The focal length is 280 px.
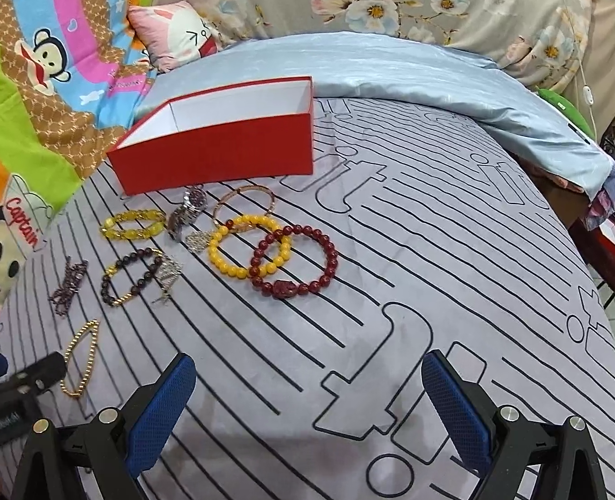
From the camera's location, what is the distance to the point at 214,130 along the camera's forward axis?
0.769 ft

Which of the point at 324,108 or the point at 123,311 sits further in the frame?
the point at 324,108

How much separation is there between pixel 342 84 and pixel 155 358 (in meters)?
0.49

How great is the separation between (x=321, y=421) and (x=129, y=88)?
0.77m

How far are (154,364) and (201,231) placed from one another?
4.80 inches

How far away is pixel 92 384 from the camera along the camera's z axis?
13.9 centimetres

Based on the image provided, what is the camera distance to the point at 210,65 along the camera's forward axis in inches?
27.17

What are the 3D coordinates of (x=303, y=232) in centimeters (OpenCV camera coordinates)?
(-0.3, -1.4, 22.0)

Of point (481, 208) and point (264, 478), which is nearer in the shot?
point (264, 478)

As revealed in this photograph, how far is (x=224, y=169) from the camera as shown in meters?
0.27

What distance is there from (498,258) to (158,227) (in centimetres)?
30.0

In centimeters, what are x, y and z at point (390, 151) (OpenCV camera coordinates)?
(9.7, -11.7, 30.7)

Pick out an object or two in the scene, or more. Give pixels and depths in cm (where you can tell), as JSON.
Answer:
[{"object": "watch", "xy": [187, 213], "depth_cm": 23.7}, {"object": "red box", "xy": [216, 145], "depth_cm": 24.7}, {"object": "thin bangle", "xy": [243, 199]}, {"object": "amber bead bracelet", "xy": [246, 244]}, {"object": "purple strand", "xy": [66, 285]}, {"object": "striped grey sheet", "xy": [398, 254], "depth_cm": 20.2}]

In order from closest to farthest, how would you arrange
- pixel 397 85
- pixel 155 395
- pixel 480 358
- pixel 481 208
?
pixel 155 395
pixel 480 358
pixel 481 208
pixel 397 85

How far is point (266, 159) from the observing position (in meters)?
0.26

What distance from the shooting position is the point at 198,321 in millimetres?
173

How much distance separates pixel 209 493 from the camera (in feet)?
0.32

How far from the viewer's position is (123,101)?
0.47 m
